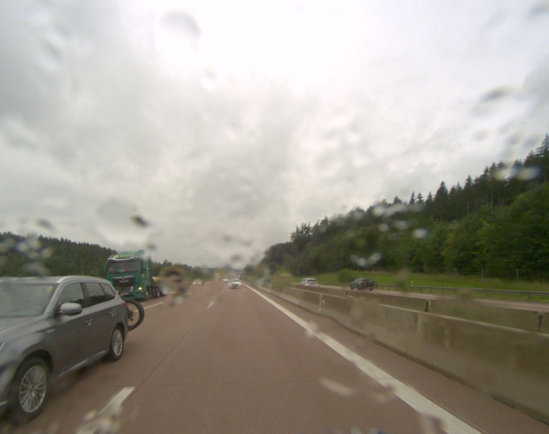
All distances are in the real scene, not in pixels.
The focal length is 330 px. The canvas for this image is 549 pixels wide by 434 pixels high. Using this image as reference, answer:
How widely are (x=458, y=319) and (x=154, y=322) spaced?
387 inches

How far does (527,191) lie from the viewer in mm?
54528

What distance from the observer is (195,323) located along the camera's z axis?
37.1ft

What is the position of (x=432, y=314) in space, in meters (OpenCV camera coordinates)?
(4.33, 2.76, 9.34)

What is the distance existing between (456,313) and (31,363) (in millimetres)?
8955

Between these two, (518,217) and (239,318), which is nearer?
(239,318)

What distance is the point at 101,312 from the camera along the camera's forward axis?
533 cm

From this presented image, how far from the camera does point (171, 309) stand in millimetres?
16412

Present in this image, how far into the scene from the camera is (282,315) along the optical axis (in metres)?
13.0

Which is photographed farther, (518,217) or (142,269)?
(518,217)

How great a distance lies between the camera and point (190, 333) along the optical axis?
9.13 m

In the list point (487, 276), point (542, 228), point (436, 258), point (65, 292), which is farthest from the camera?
point (436, 258)

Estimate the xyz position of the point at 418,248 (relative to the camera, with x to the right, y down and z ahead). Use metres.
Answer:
(27.32, 6.49, 67.38)

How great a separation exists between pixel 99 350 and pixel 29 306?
4.38 feet

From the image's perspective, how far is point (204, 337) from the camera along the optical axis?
28.2 ft

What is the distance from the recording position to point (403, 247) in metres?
71.2

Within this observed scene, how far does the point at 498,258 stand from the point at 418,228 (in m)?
31.8

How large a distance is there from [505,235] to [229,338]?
47029mm

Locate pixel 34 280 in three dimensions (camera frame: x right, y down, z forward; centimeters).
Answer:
(-3323, 834, 4066)

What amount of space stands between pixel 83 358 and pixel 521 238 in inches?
1946

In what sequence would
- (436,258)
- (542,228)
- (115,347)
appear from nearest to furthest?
(115,347) → (542,228) → (436,258)

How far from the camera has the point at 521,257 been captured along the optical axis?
143 feet

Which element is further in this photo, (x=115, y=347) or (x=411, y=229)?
(x=411, y=229)
